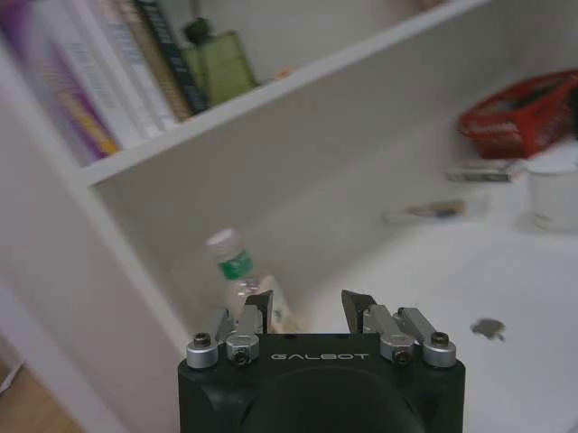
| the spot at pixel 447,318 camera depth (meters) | 0.45 |
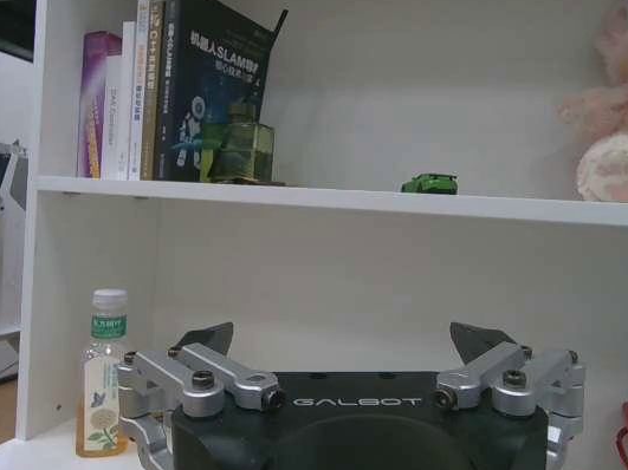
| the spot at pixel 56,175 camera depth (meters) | 0.62 |
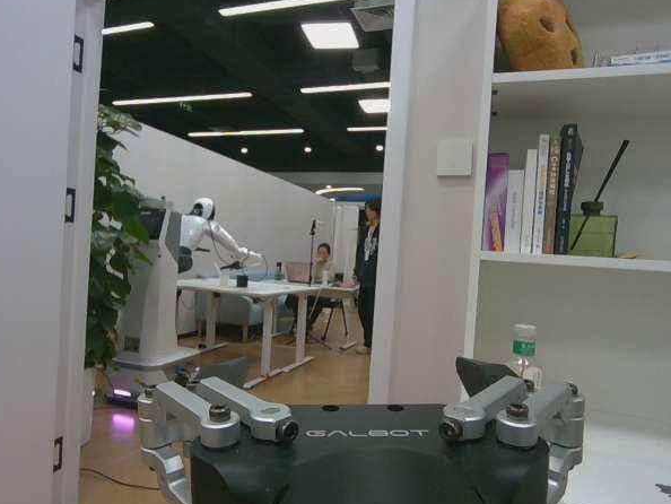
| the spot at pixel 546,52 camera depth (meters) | 0.86 |
